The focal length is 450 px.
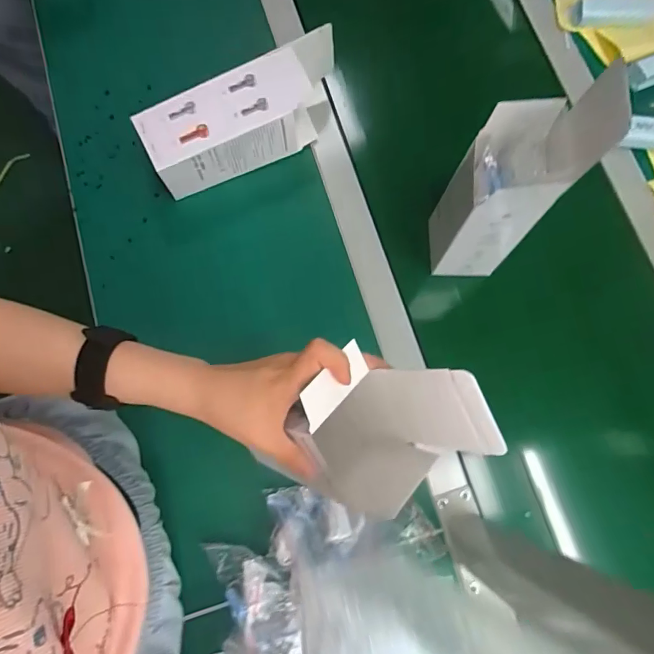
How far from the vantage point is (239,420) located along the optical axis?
325 millimetres

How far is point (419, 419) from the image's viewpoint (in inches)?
12.81

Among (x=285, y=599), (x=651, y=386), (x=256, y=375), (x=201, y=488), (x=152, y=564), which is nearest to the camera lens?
(x=256, y=375)

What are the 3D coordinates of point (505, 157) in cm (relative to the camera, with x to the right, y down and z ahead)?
(15.9, -15.1, 40.4)

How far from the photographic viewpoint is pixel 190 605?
1.459ft

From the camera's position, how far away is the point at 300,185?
21.90 inches

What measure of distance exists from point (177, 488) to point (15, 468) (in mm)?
277

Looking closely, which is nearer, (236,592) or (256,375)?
(256,375)

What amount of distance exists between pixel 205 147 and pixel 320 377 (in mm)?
321

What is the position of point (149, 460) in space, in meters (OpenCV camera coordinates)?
(-0.188, 0.141, 0.479)

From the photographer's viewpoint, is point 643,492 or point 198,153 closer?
point 198,153

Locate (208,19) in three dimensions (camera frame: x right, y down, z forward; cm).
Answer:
(-18.0, -46.9, 69.1)

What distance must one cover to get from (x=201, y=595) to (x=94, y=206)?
0.453m

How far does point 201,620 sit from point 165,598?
0.210ft

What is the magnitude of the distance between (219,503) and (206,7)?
0.710 metres

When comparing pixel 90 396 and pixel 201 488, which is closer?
pixel 90 396

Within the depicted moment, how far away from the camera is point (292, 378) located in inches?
12.15

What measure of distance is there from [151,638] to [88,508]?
159 millimetres

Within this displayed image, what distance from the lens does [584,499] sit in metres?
0.717

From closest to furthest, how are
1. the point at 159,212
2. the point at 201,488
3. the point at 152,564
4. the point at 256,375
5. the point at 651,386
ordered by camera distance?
the point at 256,375
the point at 152,564
the point at 201,488
the point at 159,212
the point at 651,386

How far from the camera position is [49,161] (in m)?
1.443

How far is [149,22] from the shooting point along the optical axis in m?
0.684

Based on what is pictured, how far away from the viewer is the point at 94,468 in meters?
0.324
